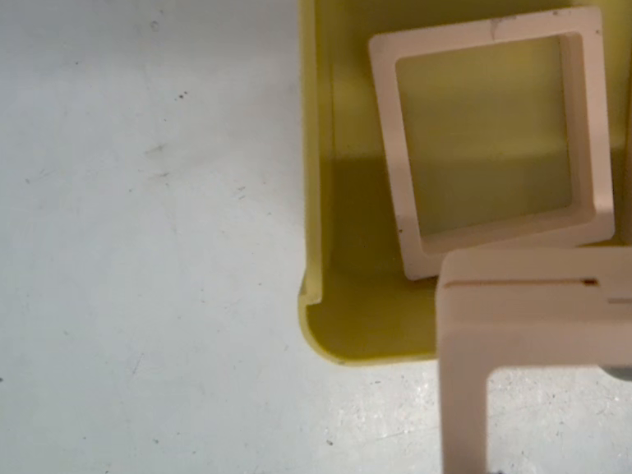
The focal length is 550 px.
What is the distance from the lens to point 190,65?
178 millimetres

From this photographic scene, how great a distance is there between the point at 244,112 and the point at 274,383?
0.291 ft

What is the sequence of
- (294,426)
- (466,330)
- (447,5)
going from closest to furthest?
(466,330)
(447,5)
(294,426)

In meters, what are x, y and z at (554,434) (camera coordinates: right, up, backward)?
(0.094, -0.073, -0.207)

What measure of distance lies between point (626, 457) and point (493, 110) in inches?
5.71

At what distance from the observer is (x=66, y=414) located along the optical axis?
8.44 inches

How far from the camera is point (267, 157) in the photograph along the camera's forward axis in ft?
0.606

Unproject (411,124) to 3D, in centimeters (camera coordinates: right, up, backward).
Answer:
(3.2, 3.4, -17.4)

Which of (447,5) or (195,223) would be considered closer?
(447,5)

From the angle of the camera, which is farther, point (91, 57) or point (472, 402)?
point (91, 57)

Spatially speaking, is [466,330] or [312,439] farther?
[312,439]

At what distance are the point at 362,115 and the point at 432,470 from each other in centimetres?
13.0

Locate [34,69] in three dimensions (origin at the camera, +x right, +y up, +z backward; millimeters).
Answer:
(-78, 47, -182)

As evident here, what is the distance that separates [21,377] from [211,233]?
0.075m

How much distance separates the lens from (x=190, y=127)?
0.184 meters

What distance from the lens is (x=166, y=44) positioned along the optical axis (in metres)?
0.177

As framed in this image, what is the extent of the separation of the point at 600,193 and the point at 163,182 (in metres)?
0.139

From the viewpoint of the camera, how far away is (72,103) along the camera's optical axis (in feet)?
0.605

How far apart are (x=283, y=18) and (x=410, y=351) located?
101mm

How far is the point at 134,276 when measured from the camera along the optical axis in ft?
0.652

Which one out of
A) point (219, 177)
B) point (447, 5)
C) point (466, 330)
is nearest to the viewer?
point (466, 330)

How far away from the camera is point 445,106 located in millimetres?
172

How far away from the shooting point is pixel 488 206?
18.1 cm
